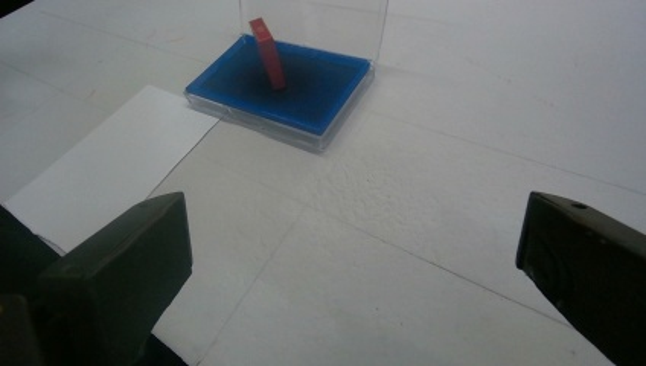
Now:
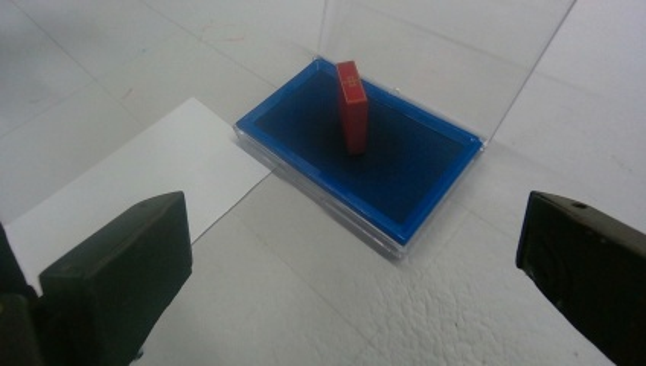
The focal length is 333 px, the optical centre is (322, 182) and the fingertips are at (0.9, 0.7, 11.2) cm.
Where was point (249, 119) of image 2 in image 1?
[196, 83]
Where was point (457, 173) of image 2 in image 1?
[355, 85]
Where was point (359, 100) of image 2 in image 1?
[267, 38]
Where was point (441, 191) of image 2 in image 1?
[343, 97]
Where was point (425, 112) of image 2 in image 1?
[322, 51]
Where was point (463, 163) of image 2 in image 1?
[359, 78]
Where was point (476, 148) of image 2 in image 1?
[365, 67]
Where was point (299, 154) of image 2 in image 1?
[238, 99]
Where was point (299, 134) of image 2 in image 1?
[236, 87]
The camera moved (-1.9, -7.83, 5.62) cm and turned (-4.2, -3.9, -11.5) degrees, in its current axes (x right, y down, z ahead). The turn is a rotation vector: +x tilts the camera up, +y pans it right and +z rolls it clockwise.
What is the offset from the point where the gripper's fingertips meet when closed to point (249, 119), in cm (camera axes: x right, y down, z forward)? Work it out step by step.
Same point in image 1: (196, 83)
Lens distortion: small
Without the rotation = (196, 83) rotated by (4.2, 3.9, 11.5) degrees = (243, 37)
Parallax in y = 37 - 119 = -82 px
Pixels from centre = 37 - 182 = -145 px
Depth = (focal length * move down - pixels from centre * move ahead) / parallax = (333 * (-7.83) - (-145) * 5.62) / (-82) = (-2607.39 - (-814.9)) / (-82) = -1792.49 / (-82) = 21.9 cm
Right of the camera = (x - centre x) * depth / focal length = (249 - 322) * 21.9 / 333 = -4.8 cm
Down from the camera = (y - centre y) * depth / focal length = (119 - 182) * 21.9 / 333 = -4.1 cm
Offset = (right, down, depth) - fingertips = (-4.8, -4.1, 21.9) - (0.9, 0.7, 11.2) = (-5.7, -4.8, 10.7) cm
Would closing now pinch that exact spot? no
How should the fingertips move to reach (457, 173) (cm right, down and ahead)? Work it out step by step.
Same point in image 1: (355, 85)
Lens distortion: small
Without the rotation = (355, 85) rotated by (4.2, 3.9, 11.5) degrees = (401, 68)
Parallax in y = 68 - 173 = -105 px
Pixels from centre = 68 - 182 = -114 px
Depth = (focal length * move down - pixels from centre * move ahead) / parallax = (333 * (-7.83) - (-114) * 5.62) / (-105) = (-2607.39 - (-640.68)) / (-105) = -1966.71 / (-105) = 18.7 cm
Right of the camera = (x - centre x) * depth / focal length = (457 - 322) * 18.7 / 333 = 7.6 cm
Down from the camera = (y - centre y) * depth / focal length = (173 - 182) * 18.7 / 333 = -0.5 cm
Offset = (right, down, depth) - fingertips = (7.6, -0.5, 18.7) - (0.9, 0.7, 11.2) = (6.7, -1.2, 7.5) cm
Would closing now pinch that exact spot? no
